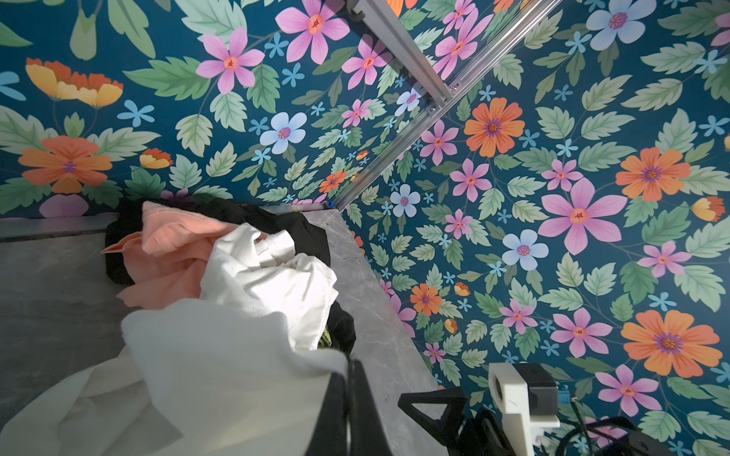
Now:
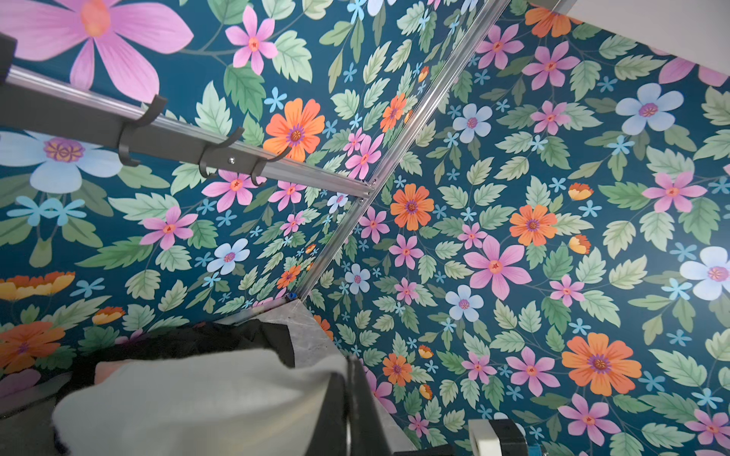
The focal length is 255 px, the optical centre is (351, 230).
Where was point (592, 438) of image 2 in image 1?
[624, 408]
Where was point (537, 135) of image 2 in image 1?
[715, 49]
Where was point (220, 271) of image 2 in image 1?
[272, 148]
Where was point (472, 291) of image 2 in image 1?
[539, 238]
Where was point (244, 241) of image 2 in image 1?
[303, 117]
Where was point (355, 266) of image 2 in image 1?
[405, 186]
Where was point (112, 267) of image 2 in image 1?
[164, 94]
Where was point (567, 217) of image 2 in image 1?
[707, 172]
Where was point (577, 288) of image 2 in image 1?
[679, 260]
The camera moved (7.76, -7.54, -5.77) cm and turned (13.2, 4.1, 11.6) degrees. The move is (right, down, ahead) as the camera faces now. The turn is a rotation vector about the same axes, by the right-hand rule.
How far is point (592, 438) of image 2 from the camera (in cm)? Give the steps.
Same point in image 1: (624, 408)
Lens distortion: small, but non-square pixels can throw off triangulation
Estimated depth ≈ 53.2 cm
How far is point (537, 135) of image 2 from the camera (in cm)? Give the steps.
Same point in image 1: (715, 49)
Lens distortion: small, but non-square pixels can throw off triangulation
Estimated depth ≈ 55.7 cm
